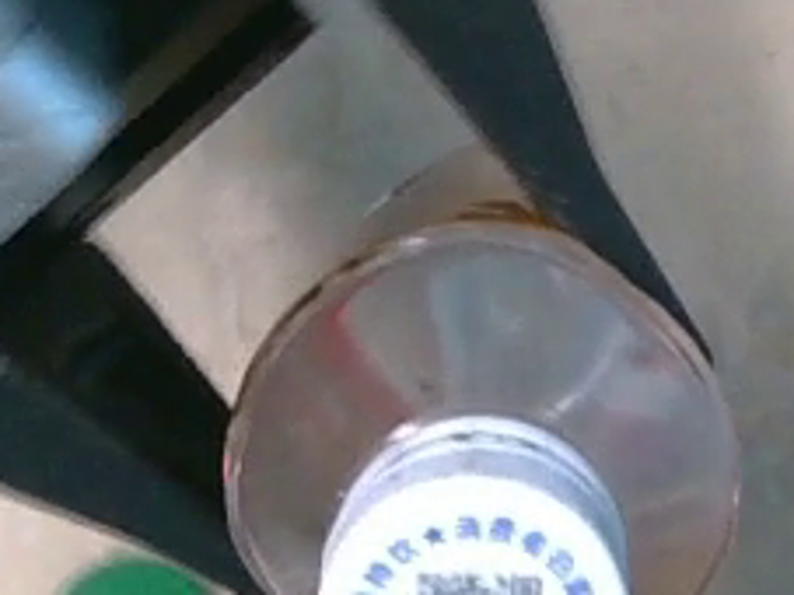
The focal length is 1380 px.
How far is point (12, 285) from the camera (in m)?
0.183
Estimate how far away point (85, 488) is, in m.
0.169
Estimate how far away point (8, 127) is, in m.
0.095
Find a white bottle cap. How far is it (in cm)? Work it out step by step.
Position in the image: (477, 551)
Opposite edges: (320, 593), (627, 593)
Size in pixels = 627 - 320 = 307 px
True size ≈ 2.8 cm
Distance = focal length × true size / size in pixels = 1380 × 2.8 / 307 = 12.6 cm
